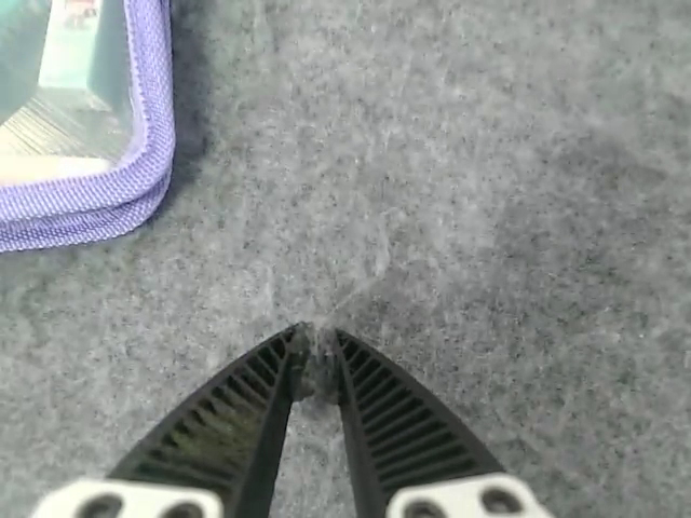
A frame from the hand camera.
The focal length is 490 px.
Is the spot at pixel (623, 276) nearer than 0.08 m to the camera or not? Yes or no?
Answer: No.
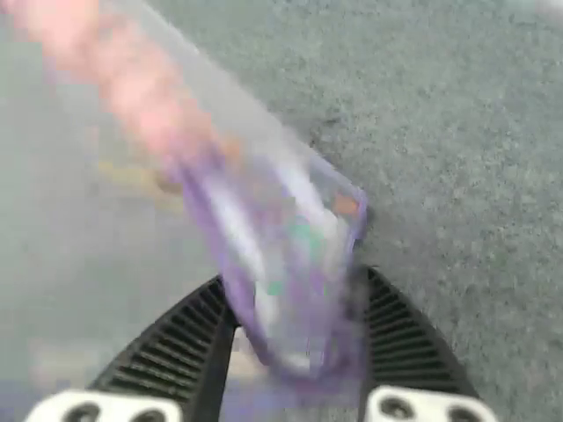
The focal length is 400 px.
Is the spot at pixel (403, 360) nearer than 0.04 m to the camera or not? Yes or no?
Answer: No.
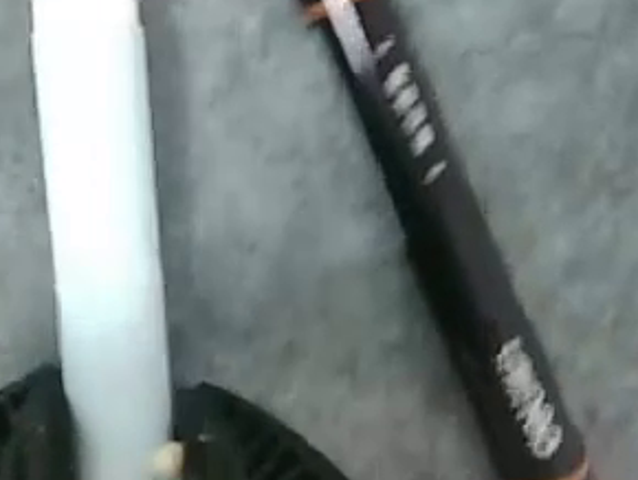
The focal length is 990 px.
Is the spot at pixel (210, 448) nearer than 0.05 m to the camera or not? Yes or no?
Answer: No.
